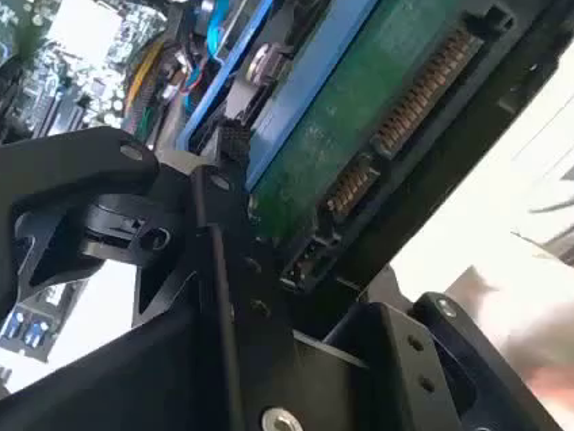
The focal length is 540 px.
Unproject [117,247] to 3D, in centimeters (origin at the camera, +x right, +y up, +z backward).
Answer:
(-3.3, -0.6, -10.3)

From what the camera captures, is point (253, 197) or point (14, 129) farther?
point (14, 129)

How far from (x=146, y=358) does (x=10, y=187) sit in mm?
33

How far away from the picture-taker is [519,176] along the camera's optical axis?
52.8 cm

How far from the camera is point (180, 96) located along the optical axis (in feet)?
1.24

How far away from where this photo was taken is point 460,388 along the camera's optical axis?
0.361ft

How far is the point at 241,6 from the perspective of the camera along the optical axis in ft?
1.00

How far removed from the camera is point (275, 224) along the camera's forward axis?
0.12 m

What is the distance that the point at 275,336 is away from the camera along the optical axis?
7.8 cm

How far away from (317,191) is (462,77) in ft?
0.12

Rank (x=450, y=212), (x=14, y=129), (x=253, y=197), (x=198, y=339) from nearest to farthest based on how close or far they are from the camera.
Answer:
(x=198, y=339), (x=253, y=197), (x=14, y=129), (x=450, y=212)

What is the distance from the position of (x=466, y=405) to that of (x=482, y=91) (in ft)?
0.20

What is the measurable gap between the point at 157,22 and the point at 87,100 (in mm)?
90

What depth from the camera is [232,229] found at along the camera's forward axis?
0.320ft

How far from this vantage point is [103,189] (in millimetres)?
95

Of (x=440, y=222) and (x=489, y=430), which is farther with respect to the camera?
(x=440, y=222)

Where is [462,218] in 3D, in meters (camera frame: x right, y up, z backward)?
(0.175, -0.003, -0.552)

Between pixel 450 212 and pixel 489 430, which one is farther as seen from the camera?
pixel 450 212

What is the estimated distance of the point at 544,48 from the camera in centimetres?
8.5

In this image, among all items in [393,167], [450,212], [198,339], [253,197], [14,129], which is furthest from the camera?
[450,212]

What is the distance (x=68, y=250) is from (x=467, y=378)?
8.1 centimetres

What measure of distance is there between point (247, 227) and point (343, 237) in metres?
0.02

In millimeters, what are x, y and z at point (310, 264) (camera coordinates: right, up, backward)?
(5, -10, -110)
